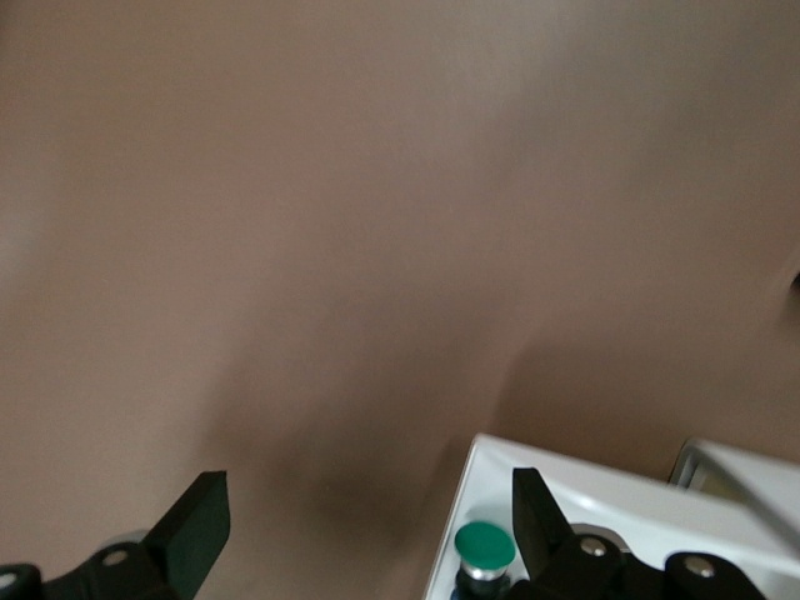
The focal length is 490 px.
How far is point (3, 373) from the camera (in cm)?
40.8
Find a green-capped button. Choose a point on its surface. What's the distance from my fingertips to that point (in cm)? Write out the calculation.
Where the fingertips would meet: pixel (371, 478), depth ~ 16.4 cm
Green-capped button: pixel (484, 546), depth ~ 30.0 cm
Ahead = object depth - fingertip depth = 30.0 - 16.4 = 13.6 cm
Right of the fingertips ~ 6.1 cm
Down from the fingertips ~ 9.3 cm
Straight-line distance = sqrt(ahead**2 + right**2 + down**2) = sqrt(13.6**2 + 6.1**2 + 9.3**2) = 17.6 cm
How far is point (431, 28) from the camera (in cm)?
33.3
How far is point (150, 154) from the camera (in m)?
0.36
